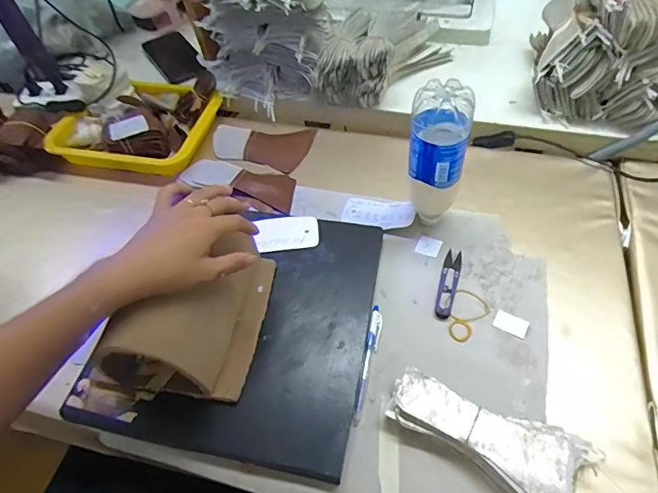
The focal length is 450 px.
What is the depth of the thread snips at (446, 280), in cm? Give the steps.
Edge pixels: (459, 251), (443, 319)
Actual span parallel to the image plane: about 8.8 cm
Span in the image = sqrt((459 - 443)^2 + (319 - 251)^2) = 70 px
Depth = focal length * actual span / span in the image = 450 * 8.8 / 70 = 56.6 cm
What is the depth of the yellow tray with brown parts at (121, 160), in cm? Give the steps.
Edge pixels: (58, 120), (205, 138)
Actual span parallel to the image plane: about 24.9 cm
Span in the image = sqrt((205 - 58)^2 + (138 - 120)^2) = 148 px
Depth = focal length * actual span / span in the image = 450 * 24.9 / 148 = 75.7 cm
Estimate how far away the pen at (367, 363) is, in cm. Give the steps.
Edge pixels: (378, 306), (355, 426)
Actual span parallel to the image plane: about 13.6 cm
Span in the image = sqrt((378 - 355)^2 + (426 - 306)^2) = 122 px
Depth = focal length * actual span / span in the image = 450 * 13.6 / 122 = 50.2 cm
